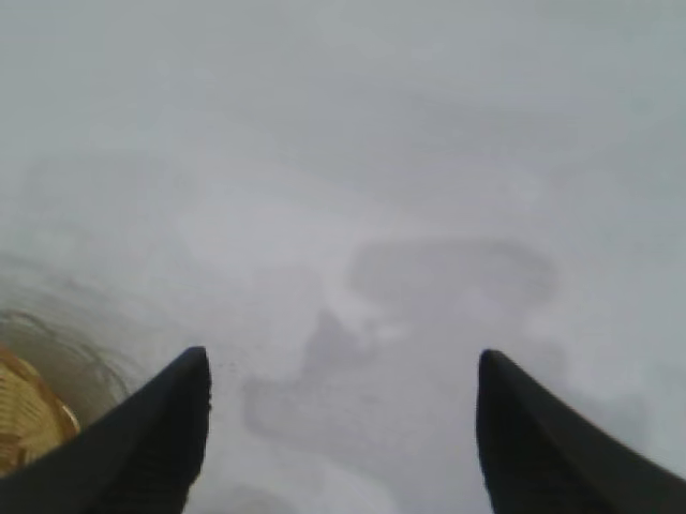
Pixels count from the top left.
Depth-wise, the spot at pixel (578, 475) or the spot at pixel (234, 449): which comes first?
the spot at pixel (578, 475)
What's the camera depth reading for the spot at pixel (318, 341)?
24.2 centimeters
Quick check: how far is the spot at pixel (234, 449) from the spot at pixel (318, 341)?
6.0 centimeters
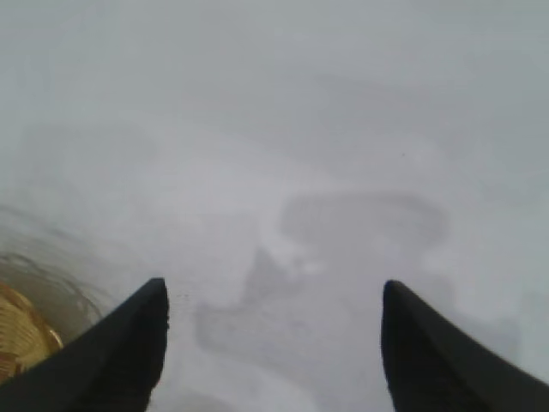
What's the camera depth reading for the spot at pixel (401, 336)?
10.5 centimeters
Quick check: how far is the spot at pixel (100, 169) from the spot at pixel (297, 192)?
12.4 centimeters
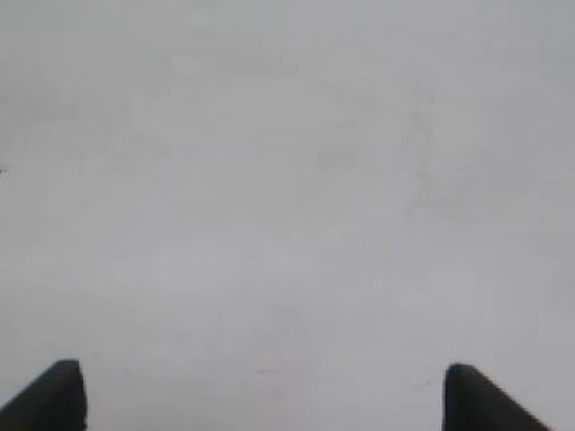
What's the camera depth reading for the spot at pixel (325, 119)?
48.9 centimeters
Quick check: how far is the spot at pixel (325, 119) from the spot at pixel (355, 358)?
17.7 centimeters
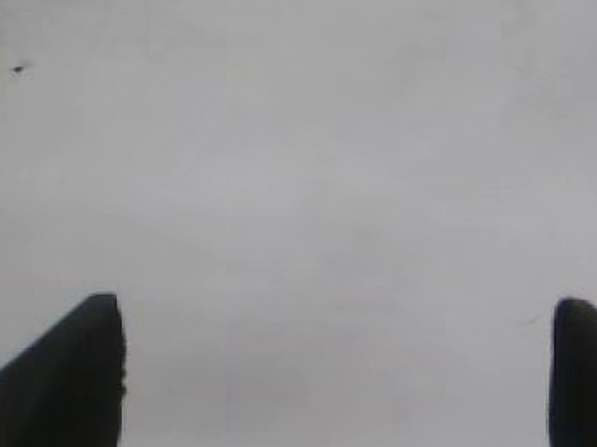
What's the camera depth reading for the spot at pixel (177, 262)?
38.8 centimeters
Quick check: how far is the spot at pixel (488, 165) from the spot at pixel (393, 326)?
9.8 centimeters
